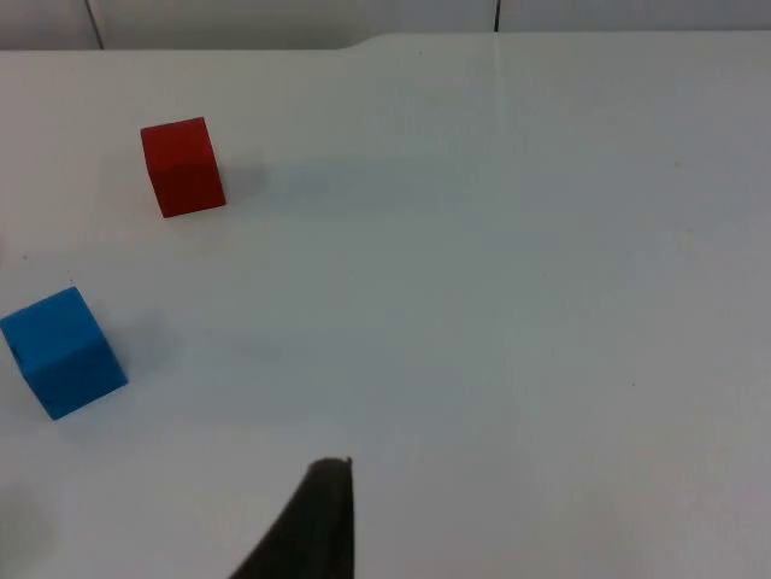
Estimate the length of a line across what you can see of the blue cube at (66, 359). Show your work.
True size ~ 6.9 cm
Edge pixels: (37, 302), (88, 403)
Size in pixels = sqrt((88 - 37)**2 + (403 - 302)**2) = 113 px
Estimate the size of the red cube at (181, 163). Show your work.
True size ~ 6.6 cm
Edge pixels: (173, 124), (192, 211)
Size in pixels = sqrt((192 - 173)**2 + (211 - 124)**2) = 89 px
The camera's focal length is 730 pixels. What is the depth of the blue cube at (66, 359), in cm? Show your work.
Distance = focal length * true size / size in pixels = 730 * 6.9 / 113 = 44.6 cm
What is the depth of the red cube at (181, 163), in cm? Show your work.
Distance = focal length * true size / size in pixels = 730 * 6.6 / 89 = 54.1 cm
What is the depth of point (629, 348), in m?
0.478
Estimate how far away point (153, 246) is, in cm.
54.9
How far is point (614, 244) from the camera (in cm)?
53.9
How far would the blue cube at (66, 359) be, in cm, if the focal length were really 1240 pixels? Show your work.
Distance = focal length * true size / size in pixels = 1240 * 6.9 / 113 = 75.7 cm
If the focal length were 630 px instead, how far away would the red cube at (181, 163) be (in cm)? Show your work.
Distance = focal length * true size / size in pixels = 630 * 6.6 / 89 = 46.7 cm
